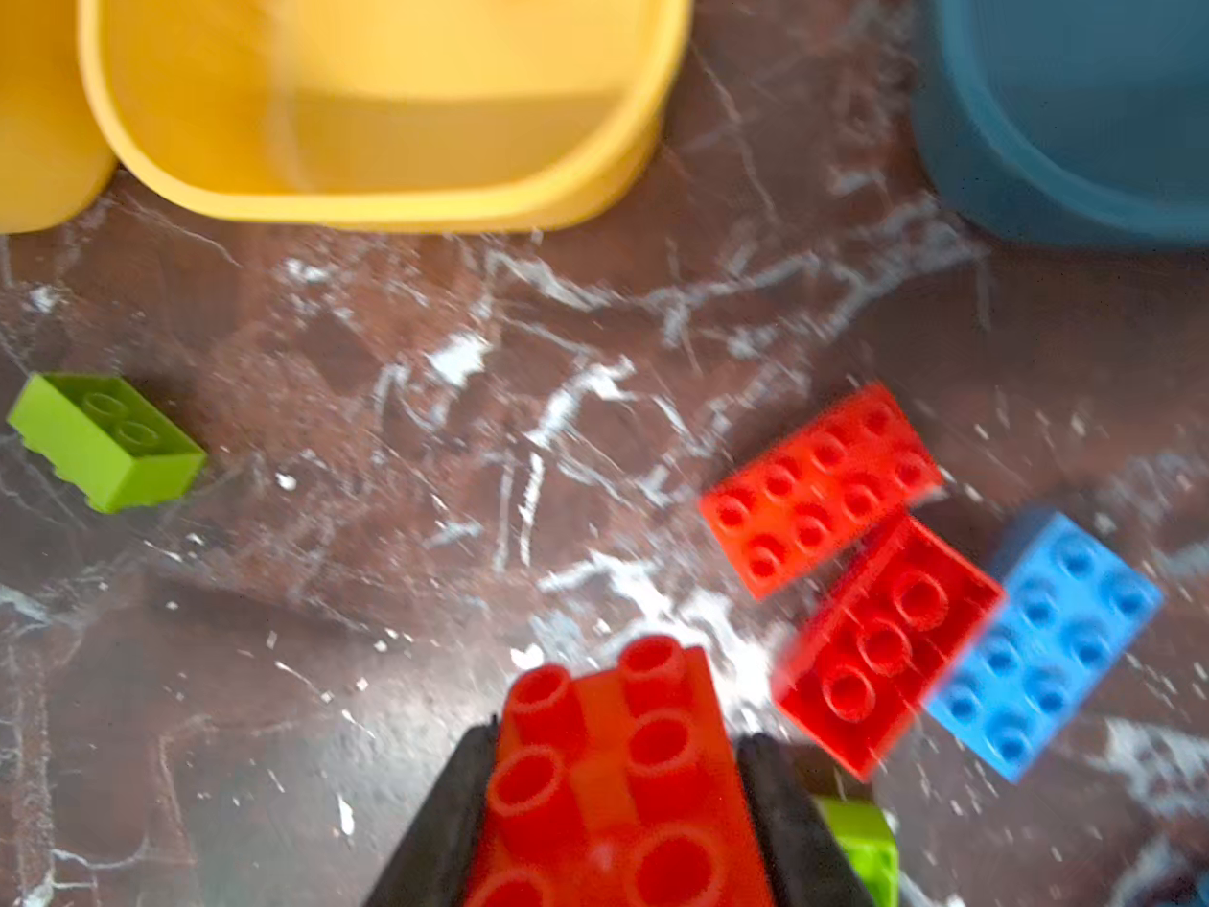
Work out how long the red lego seen at column 854, row 467 is.
a) 2.5 inches
b) 1.3 inches
c) 4.9 inches
d) 9.7 inches
a
What is the depth value of the red lego seen at column 854, row 467?
a) 7.4 inches
b) 52.8 inches
c) 27.4 inches
d) 14.3 inches
a
What's the range from the camera to the studs-up blue brick seen at column 1078, row 611?
a) 7.0 inches
b) 3.3 inches
a
